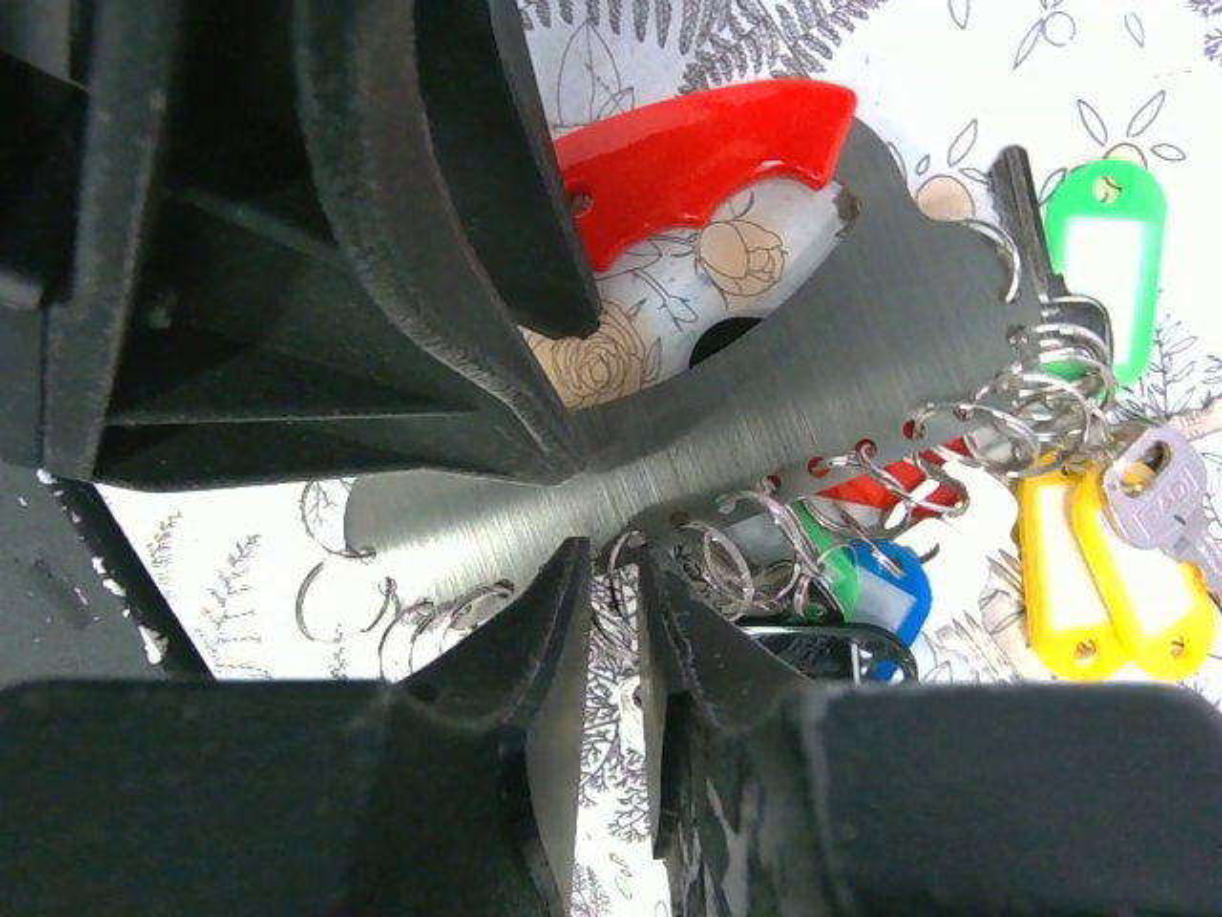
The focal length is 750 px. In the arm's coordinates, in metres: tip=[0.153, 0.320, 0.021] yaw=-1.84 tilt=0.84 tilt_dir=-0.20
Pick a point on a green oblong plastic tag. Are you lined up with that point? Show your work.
Green oblong plastic tag: at (1104, 224)
Where the gripper would land, going straight down: (619, 552)
Offset right in the image ≈ 0.100 m
Offset up in the image ≈ 0.068 m
Image right, in the arm's axes = (cos(yaw), sin(yaw)) = (cos(-1.84), sin(-1.84)) = (-0.266, -0.964)
Image up, in the arm's axes = (-sin(yaw), cos(yaw)) = (0.964, -0.266)
Move = offset right · image right + offset up · image up = 0.100 · (-0.266, -0.964) + 0.068 · (0.964, -0.266) = (0.039, -0.114) m
Goal = tip + move = (0.153, 0.320) + (0.039, -0.114) = (0.192, 0.206) m
Distance to move = √(0.039² + (-0.114)²) = 0.120 m
Lined up (within 0.02 m)? 0.120 ≥ 0.02, so no
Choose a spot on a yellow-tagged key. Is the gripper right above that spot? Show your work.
Yellow-tagged key: at (1159, 606)
Where the gripper would land, going straight down: (619, 552)
Offset right in the image ≈ 0.113 m
Offset up in the image ≈ -0.011 m
Image right, in the arm's axes = (cos(yaw), sin(yaw)) = (cos(-1.84), sin(-1.84)) = (-0.266, -0.964)
Image up, in the arm's axes = (-sin(yaw), cos(yaw)) = (0.964, -0.266)
Move = offset right · image right + offset up · image up = 0.113 · (-0.266, -0.964) + (-0.011) · (0.964, -0.266) = (-0.041, -0.106) m
Goal = tip + move = (0.153, 0.320) + (-0.041, -0.106) = (0.112, 0.214) m
Distance to move = √((-0.041)² + (-0.106)²) = 0.114 m
Lined up (within 0.02 m)? 0.114 ≥ 0.02, so no
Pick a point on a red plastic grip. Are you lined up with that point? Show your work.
Red plastic grip: at (652, 170)
Where the gripper would land, going straight down: (619, 552)
Offset right in the image ≈ 0.007 m
Offset up in the image ≈ 0.079 m
Image right, in the arm's axes = (cos(yaw), sin(yaw)) = (cos(-1.84), sin(-1.84)) = (-0.266, -0.964)
Image up, in the arm's axes = (-sin(yaw), cos(yaw)) = (0.964, -0.266)
Move = offset right · image right + offset up · image up = 0.007 · (-0.266, -0.964) + 0.079 · (0.964, -0.266) = (0.074, -0.028) m
Goal = tip + move = (0.153, 0.320) + (0.074, -0.028) = (0.227, 0.292) m
Distance to move = √(0.074² + (-0.028)²) = 0.079 m
Lined up (within 0.02 m)? 0.079 ≥ 0.02, so no
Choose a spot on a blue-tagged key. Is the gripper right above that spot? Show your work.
Blue-tagged key: at (892, 602)
Where the gripper would land, going straight down: (619, 552)
Offset right in the image ≈ 0.057 m
Offset up in the image ≈ -0.009 m
Image right, in the arm's axes = (cos(yaw), sin(yaw)) = (cos(-1.84), sin(-1.84)) = (-0.266, -0.964)
Image up, in the arm's axes = (-sin(yaw), cos(yaw)) = (0.964, -0.266)
Move = offset right · image right + offset up · image up = 0.057 · (-0.266, -0.964) + (-0.009) · (0.964, -0.266) = (-0.024, -0.053) m
Goal = tip + move = (0.153, 0.320) + (-0.024, -0.053) = (0.129, 0.267) m
Distance to move = √((-0.024)² + (-0.053)²) = 0.058 m
Lined up (within 0.02 m)? 0.058 ≥ 0.02, so no
